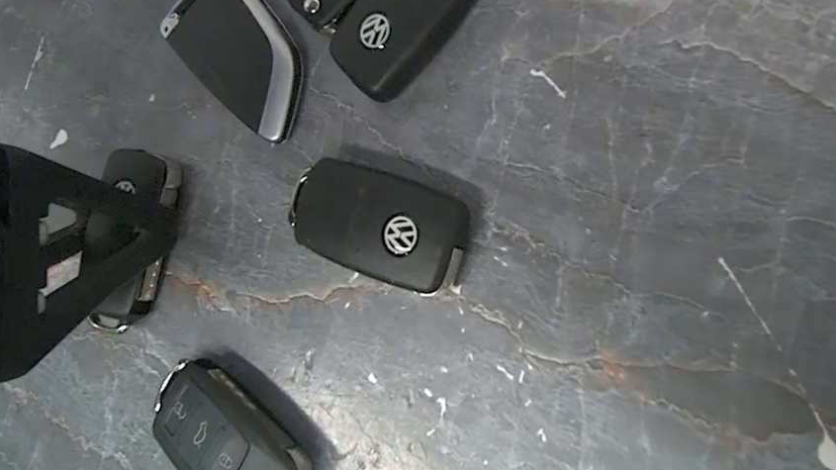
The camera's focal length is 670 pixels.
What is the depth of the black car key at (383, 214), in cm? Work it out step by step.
Physical size ≈ 3.3 cm
Opposite edges: (364, 273), (396, 176)
Size in the image = √((396 - 364)² + (273 - 176)²) = 102 px
Distance from the camera = focal length · physical size / size in the image = 670 · 3.3 / 102 = 21.7 cm
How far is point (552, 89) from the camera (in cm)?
23.0
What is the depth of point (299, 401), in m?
0.24
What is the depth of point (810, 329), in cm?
18.9
